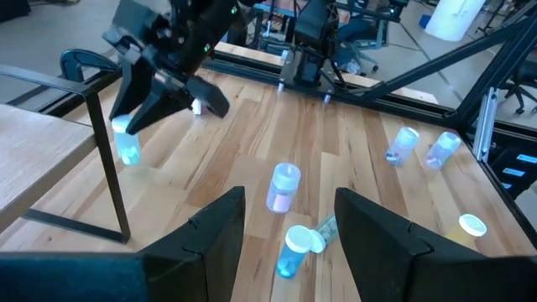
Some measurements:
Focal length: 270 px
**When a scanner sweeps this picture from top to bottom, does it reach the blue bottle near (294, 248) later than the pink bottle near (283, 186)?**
yes

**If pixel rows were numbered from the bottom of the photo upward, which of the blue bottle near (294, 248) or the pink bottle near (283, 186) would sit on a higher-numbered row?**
the pink bottle

